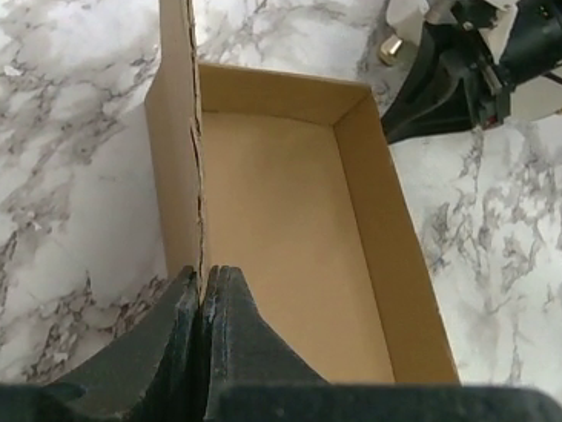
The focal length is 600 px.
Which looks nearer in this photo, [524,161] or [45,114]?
[45,114]

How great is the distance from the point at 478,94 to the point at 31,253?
325 millimetres

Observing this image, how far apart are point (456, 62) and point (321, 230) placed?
0.550 feet

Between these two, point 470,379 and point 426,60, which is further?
point 470,379

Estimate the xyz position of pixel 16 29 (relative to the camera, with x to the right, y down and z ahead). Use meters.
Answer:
(-0.196, -0.134, 0.430)

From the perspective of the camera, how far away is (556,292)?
0.639 metres

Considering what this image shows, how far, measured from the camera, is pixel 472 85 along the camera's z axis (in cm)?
42.2

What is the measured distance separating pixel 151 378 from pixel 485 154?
64.3 centimetres

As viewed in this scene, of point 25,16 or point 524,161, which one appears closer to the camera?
point 25,16

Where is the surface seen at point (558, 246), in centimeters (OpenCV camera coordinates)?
(29.8, 3.8, 67.0)

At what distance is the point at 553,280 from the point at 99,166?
0.479 meters

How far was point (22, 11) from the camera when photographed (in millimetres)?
439

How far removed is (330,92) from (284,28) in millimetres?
123

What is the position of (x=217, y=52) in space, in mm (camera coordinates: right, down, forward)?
(-56, -138, 523)

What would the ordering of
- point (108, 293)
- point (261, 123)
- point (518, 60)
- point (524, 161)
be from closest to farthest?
point (108, 293)
point (518, 60)
point (261, 123)
point (524, 161)

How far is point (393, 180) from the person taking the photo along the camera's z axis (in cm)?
48.9

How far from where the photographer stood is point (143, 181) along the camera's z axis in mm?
438

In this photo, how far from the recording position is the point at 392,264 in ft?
1.598

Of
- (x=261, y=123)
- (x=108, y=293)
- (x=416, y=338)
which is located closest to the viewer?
(x=108, y=293)

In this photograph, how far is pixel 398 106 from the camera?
48.4 centimetres

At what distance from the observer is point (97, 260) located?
39.8cm

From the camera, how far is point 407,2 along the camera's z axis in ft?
1.944

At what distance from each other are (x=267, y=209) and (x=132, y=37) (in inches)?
7.03
